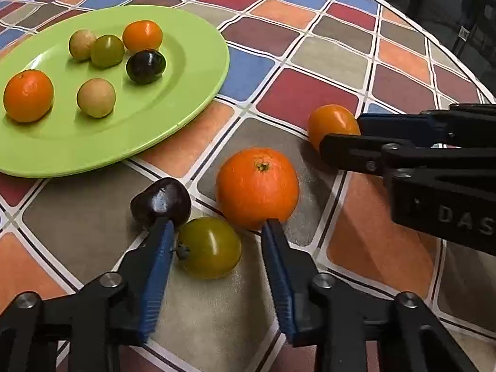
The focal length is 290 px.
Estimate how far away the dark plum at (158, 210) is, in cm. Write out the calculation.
Physical size ~ 2.8 cm
Edge pixels: (139, 225), (186, 190)
Apparent size = sqrt((186 - 139)**2 + (225 - 190)**2) = 59 px
Depth = focal length * physical size / apparent size = 290 * 2.8 / 59 = 13.8 cm
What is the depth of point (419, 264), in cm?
12.6
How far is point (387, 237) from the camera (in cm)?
13.9
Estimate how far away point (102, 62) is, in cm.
21.7
